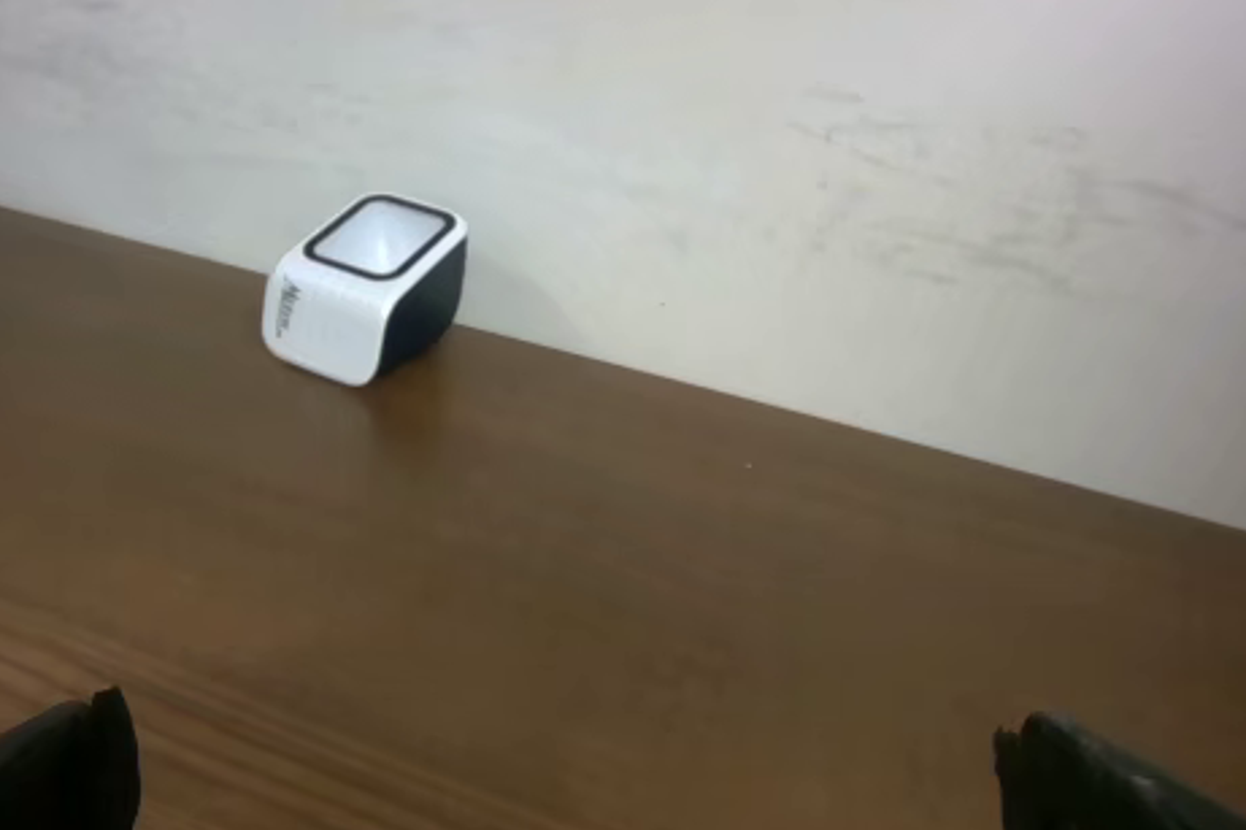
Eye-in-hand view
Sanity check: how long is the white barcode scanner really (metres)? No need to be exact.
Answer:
~0.15 m
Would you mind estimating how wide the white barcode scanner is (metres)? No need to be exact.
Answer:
~0.10 m
